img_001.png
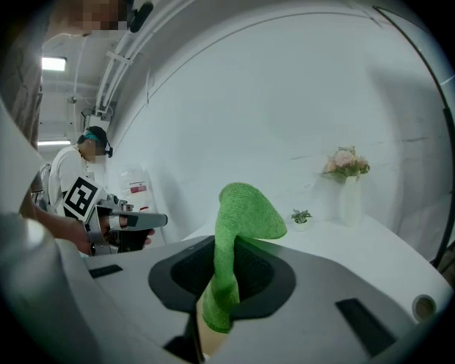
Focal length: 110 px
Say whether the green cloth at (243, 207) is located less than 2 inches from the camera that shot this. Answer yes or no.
No
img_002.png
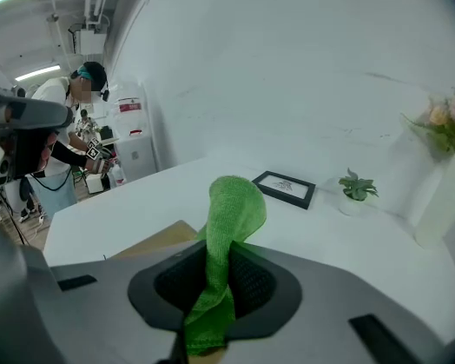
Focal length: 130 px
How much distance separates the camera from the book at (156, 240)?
Around 5.6 inches
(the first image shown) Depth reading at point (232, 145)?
Around 23.2 inches
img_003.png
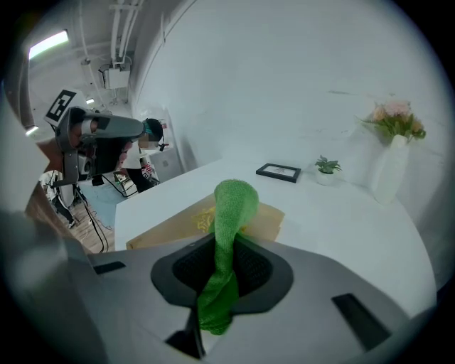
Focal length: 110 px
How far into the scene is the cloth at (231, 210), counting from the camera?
Around 3.8 inches
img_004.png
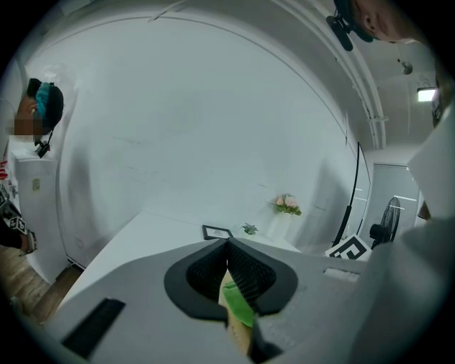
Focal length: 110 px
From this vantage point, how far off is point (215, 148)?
Around 20.5 inches
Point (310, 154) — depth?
Around 29.2 inches
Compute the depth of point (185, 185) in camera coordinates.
Around 19.7 inches
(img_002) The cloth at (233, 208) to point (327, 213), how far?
Around 10.2 inches
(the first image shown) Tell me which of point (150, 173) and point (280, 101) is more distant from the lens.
Point (150, 173)
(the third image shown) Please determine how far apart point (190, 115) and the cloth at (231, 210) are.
Around 35.5 inches
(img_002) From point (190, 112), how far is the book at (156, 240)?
Around 23.6 inches
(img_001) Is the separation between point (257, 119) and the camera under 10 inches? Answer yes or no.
No
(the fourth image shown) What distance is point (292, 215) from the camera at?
Around 23.3 inches
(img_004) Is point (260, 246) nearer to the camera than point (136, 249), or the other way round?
Point (260, 246)
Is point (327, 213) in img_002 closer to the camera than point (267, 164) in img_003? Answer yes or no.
Yes
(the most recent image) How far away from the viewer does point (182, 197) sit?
Around 19.8 inches
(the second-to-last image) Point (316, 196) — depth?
Around 9.8 inches
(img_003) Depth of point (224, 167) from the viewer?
Around 21.2 inches
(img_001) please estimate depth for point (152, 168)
Around 40.3 inches
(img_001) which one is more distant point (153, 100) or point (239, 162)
Point (153, 100)
